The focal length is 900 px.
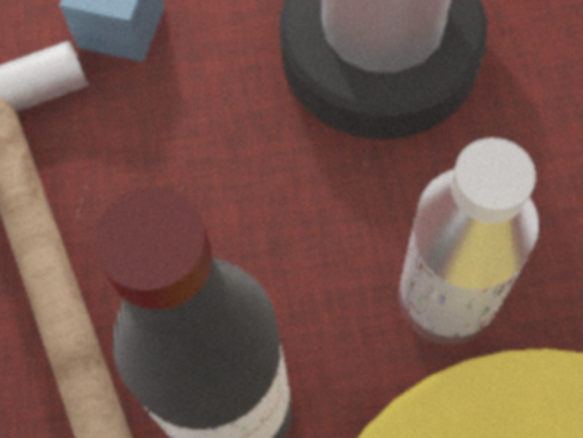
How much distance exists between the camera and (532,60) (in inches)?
20.95

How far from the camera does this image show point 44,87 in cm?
51.3

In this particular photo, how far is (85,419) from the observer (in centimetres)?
43.2

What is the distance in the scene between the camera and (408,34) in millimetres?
462

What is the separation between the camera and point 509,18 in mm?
545

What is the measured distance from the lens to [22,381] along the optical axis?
1.529ft

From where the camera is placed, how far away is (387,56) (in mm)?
478
